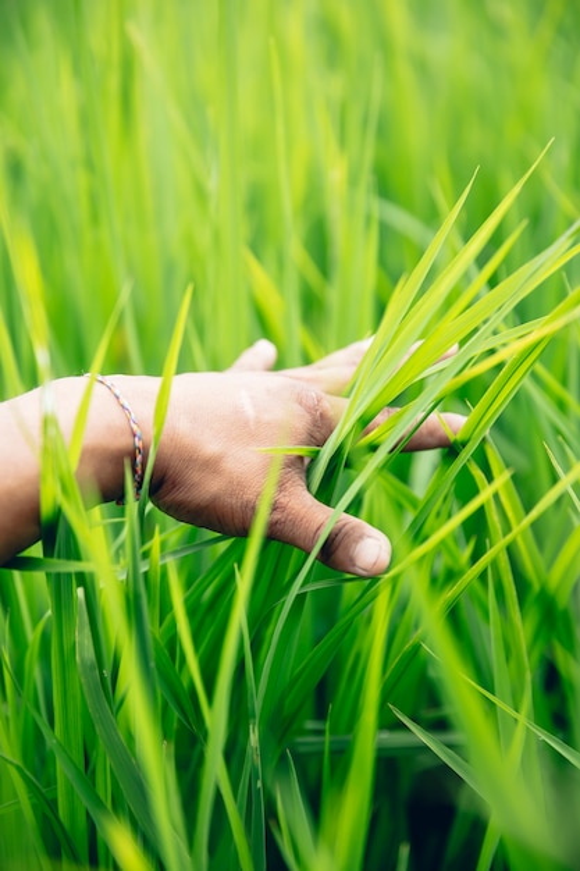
### length the beaded bracelet please
Roughly is fine.
approx. 60mm

### I'd like the distance from the camera to the beaded bracelet. Roughly is fine.
approx. 617mm

